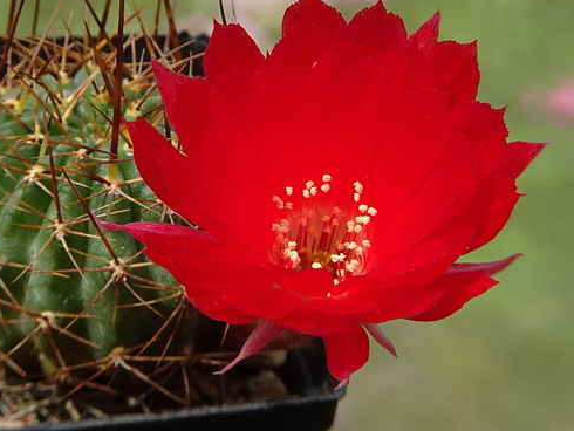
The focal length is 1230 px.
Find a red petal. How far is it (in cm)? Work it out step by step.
Pixel: (214, 271)
Opposite edges: (109, 226), (292, 310)
Size in pixels = sqrt((292 - 109)^2 + (310 - 226)^2) = 201 px
Actual size ≈ 2.1 cm
Distance = focal length * actual size / size in pixels = 1230 * 2.1 / 201 = 12.9 cm
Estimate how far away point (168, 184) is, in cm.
13.2
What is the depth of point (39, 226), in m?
0.156
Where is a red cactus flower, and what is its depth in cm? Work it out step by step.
Pixel: (328, 177)
Opposite edges: (110, 226), (539, 149)
Size in pixels = sqrt((539 - 110)^2 + (226 - 149)^2) = 436 px
Actual size ≈ 4.9 cm
Distance = focal length * actual size / size in pixels = 1230 * 4.9 / 436 = 13.8 cm
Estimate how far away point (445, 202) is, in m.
0.132
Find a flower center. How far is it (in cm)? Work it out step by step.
Pixel: (322, 230)
Opposite edges: (272, 200), (368, 247)
Size in pixels = sqrt((368 - 272)^2 + (247 - 200)^2) = 107 px
Actual size ≈ 1.3 cm
Distance = focal length * actual size / size in pixels = 1230 * 1.3 / 107 = 14.9 cm
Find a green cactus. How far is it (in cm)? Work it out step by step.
Pixel: (43, 217)
Opposite edges: (27, 53), (65, 369)
Size in pixels = sqrt((65 - 27)^2 + (369 - 53)^2) = 318 px
Actual size ≈ 4.2 cm
Distance = focal length * actual size / size in pixels = 1230 * 4.2 / 318 = 16.2 cm
